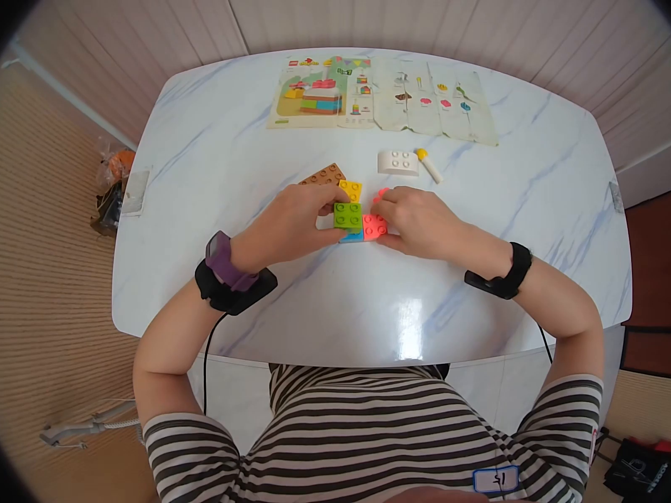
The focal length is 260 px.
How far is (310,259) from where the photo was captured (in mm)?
353

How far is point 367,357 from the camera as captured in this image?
0.338 metres

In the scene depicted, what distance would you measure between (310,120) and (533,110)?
0.490 m

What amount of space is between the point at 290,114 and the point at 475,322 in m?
0.447

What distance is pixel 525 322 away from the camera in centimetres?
32.5

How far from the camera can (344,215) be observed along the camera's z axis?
0.963ft

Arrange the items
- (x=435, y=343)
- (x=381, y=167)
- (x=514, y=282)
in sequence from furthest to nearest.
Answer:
(x=381, y=167) → (x=435, y=343) → (x=514, y=282)

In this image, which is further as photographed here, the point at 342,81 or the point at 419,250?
the point at 342,81

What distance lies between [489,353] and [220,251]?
0.395m

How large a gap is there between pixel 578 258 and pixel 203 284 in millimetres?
603

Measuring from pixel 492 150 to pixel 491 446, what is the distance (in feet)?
1.454

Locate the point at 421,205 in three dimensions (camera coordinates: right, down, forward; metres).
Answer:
(0.090, -0.048, 0.257)

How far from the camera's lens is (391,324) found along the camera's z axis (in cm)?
33.7

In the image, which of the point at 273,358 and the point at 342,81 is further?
the point at 342,81

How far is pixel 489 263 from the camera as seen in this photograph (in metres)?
0.235

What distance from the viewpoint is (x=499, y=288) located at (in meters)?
0.240

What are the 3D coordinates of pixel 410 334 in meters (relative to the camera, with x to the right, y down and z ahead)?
(0.103, 0.116, 0.336)

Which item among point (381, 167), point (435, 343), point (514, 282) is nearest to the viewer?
point (514, 282)

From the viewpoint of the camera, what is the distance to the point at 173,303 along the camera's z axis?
226mm

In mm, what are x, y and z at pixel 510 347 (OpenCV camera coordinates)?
(283, 157, 328)

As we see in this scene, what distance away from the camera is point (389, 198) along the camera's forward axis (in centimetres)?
28.9

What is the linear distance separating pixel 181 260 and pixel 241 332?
151 mm

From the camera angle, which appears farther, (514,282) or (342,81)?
(342,81)
